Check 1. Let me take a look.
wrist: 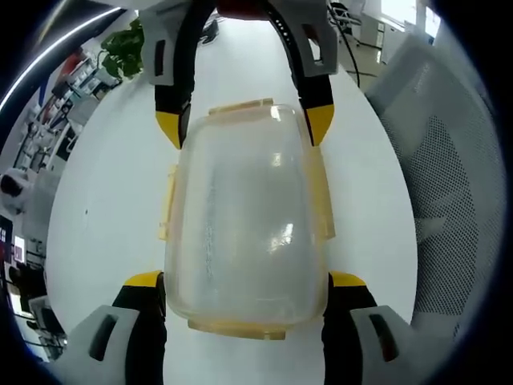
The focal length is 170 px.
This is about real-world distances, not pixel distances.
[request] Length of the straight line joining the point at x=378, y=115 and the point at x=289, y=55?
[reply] ~0.243 metres.
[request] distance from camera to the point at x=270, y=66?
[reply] ~0.286 metres.
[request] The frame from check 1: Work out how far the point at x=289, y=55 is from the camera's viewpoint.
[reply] ~0.073 metres.
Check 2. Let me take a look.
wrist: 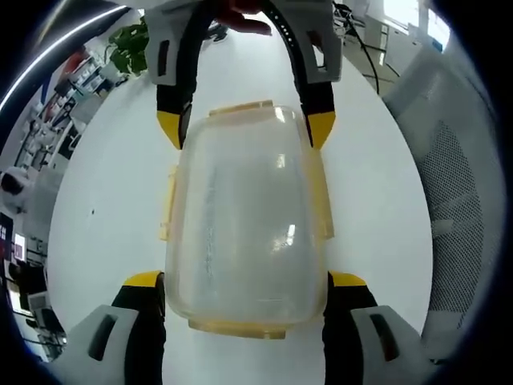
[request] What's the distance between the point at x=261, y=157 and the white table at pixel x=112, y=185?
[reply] ~0.330 metres.
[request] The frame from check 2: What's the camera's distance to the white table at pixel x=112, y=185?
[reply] ~0.273 metres.
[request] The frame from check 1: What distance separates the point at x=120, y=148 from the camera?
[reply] ~0.308 metres.
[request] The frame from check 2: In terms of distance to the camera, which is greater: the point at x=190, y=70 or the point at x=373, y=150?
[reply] The point at x=373, y=150.
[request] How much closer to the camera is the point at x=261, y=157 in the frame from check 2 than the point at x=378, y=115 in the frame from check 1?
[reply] 0.046 metres.
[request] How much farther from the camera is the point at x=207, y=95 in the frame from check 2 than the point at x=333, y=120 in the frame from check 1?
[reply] 0.093 metres.
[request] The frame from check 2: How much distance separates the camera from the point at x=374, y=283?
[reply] ~0.125 metres.
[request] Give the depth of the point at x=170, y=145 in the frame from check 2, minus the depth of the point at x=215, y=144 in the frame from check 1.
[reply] 0.095 metres.
